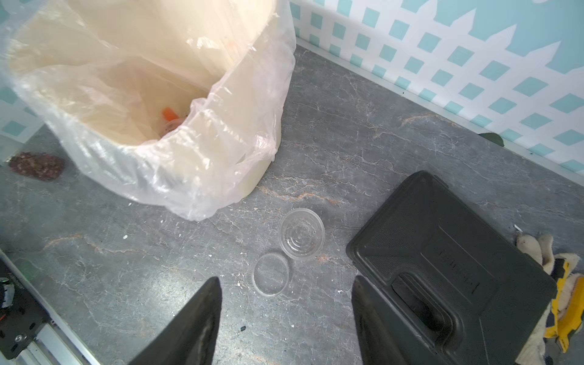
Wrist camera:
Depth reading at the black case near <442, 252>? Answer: 30.3 cm
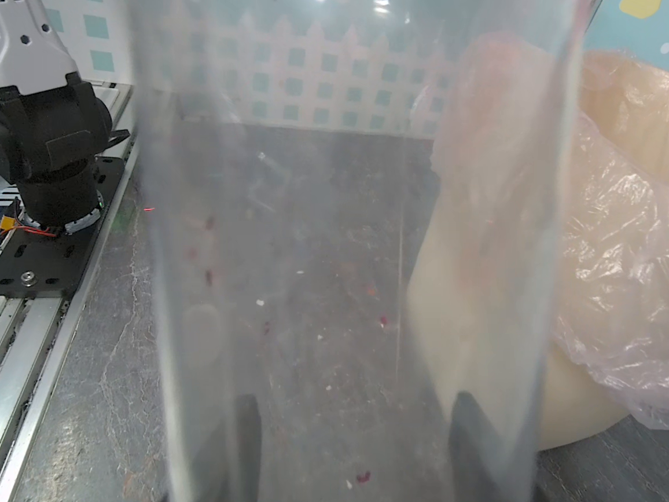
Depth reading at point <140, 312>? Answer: 38.3 cm
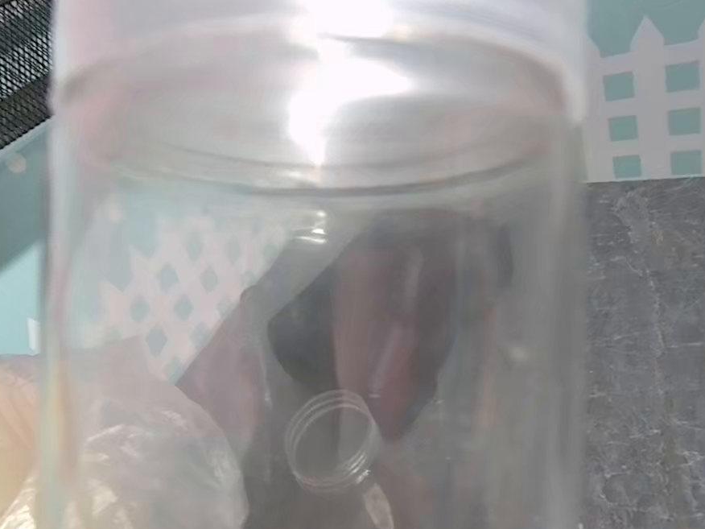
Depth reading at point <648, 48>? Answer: 62.0 cm
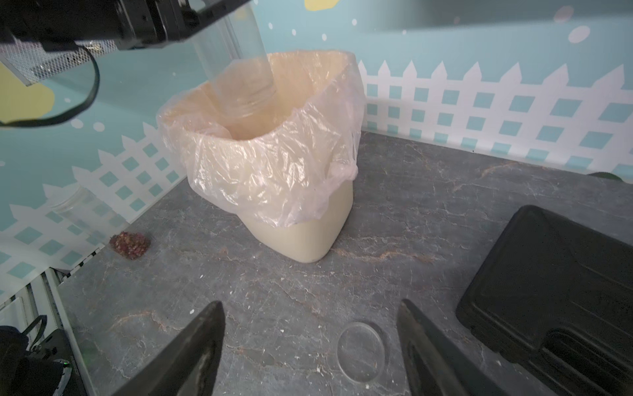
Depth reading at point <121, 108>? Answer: 56.3 cm
